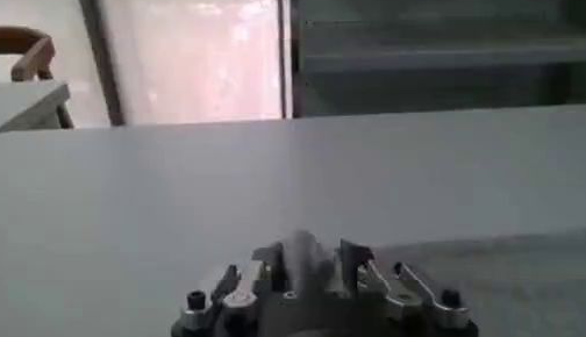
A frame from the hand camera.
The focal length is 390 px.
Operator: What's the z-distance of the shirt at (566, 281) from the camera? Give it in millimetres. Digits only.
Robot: 203
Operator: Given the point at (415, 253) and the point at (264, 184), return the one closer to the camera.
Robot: point at (415, 253)
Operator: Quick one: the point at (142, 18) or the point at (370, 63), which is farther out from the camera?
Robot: point at (142, 18)
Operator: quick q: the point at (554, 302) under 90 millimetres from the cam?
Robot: No
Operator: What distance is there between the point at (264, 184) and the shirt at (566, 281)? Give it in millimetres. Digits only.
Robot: 192
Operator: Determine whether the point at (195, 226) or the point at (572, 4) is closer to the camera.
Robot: point at (195, 226)
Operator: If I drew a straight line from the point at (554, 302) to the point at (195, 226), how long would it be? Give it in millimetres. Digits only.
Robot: 202
